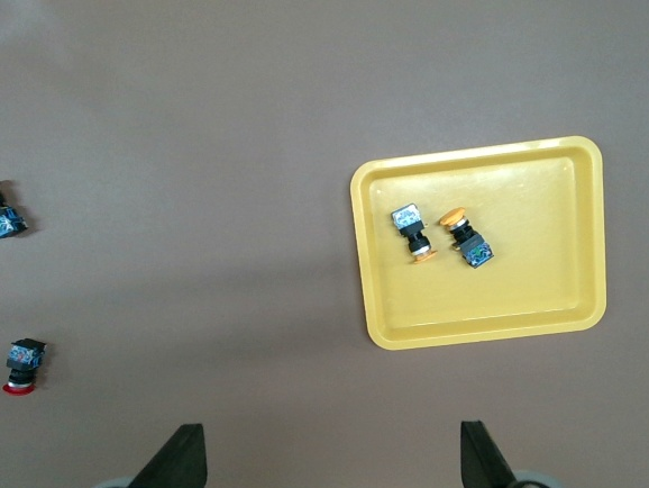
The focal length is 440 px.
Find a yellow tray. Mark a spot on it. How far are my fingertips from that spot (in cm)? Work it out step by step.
Where the fingertips would meet: at (333, 430), depth ≈ 16.4 cm
Yellow tray: at (530, 196), depth ≈ 60.3 cm
Ahead = object depth - fingertip depth = 60.3 - 16.4 = 43.9 cm
Right of the fingertips ≈ 24.6 cm
Down from the fingertips ≈ -16.5 cm
Total distance = √(ahead² + right² + down²) = √(43.9² + 24.6² + (-16.5)²) = 53.0 cm
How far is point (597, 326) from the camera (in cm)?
63.0
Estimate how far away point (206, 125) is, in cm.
60.1
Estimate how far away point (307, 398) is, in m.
0.665
